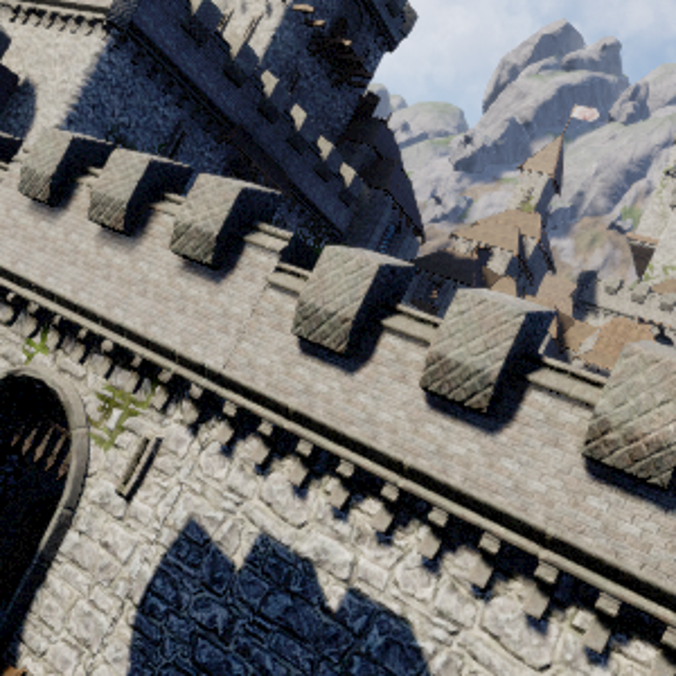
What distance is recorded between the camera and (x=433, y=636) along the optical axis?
449 inches

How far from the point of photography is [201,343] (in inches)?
604

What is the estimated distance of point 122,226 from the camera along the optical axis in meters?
17.3

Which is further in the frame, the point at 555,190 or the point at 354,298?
the point at 555,190

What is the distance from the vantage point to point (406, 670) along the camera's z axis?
11426 mm

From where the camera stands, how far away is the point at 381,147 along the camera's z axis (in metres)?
54.6

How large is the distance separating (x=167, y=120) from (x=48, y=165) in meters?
18.4

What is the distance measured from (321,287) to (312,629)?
245 inches

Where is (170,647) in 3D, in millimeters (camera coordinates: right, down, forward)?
(-3170, 5973, 13760)

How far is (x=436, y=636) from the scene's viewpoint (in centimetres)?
1139

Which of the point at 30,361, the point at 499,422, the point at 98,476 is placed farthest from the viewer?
the point at 30,361

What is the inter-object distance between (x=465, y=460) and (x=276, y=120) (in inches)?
1282

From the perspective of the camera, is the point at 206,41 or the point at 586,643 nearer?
the point at 586,643

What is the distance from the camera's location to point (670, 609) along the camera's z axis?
9.58 metres

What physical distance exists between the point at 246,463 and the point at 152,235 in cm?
607

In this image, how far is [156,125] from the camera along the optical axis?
118 feet

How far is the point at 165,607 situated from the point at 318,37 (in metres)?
43.5

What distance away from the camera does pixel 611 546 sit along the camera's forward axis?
10.1 m

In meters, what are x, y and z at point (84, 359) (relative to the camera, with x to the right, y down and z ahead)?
(-5.87, 0.57, 17.57)

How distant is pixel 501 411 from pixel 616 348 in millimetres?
50242

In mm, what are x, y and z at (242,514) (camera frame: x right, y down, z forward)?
(-1812, 3477, 14027)

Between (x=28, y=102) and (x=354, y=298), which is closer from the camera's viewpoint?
(x=354, y=298)

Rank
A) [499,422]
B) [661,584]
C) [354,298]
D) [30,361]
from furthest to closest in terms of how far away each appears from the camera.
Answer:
1. [30,361]
2. [354,298]
3. [499,422]
4. [661,584]
